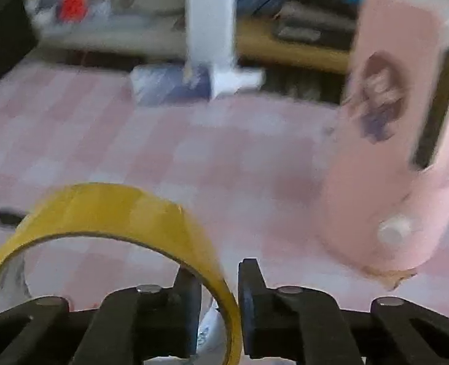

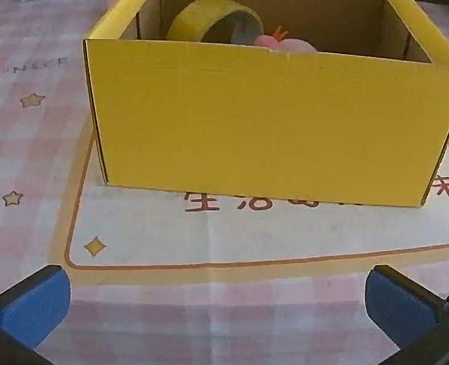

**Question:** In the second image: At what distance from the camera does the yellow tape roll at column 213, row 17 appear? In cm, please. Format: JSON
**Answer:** {"result_cm": 37.8}

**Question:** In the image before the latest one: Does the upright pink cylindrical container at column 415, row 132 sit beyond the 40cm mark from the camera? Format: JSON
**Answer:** {"result": false}

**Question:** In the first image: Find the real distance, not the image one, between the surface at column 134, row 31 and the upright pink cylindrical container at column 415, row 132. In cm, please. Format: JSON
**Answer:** {"result_cm": 41.5}

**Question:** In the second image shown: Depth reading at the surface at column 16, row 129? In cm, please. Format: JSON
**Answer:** {"result_cm": 38.9}

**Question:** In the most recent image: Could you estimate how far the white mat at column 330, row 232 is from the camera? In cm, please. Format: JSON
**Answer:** {"result_cm": 31.0}

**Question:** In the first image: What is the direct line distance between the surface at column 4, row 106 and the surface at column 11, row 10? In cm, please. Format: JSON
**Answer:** {"result_cm": 13.4}

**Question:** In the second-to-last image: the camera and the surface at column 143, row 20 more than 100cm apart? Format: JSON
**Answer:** {"result": false}

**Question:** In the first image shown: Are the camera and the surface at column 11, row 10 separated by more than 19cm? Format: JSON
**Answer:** {"result": true}

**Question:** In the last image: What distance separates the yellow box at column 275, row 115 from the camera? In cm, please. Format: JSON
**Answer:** {"result_cm": 28.2}

